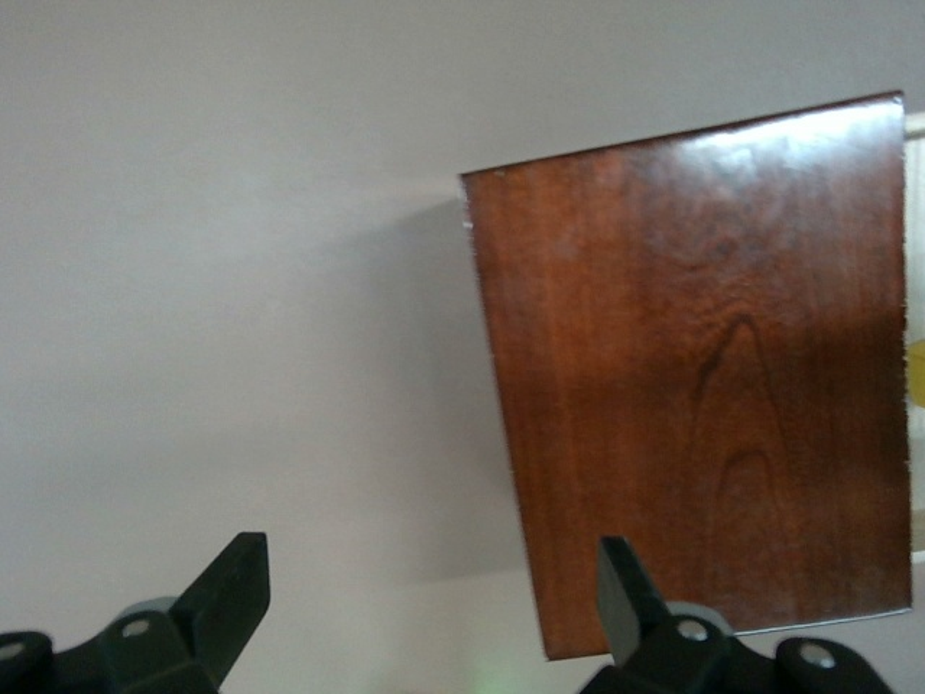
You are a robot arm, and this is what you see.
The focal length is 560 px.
Say how the jaws should travel, in their own frame, to arrive at the box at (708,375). (in cm) Use signs: + is right and down and forward.
[16.3, -3.2, 19.4]
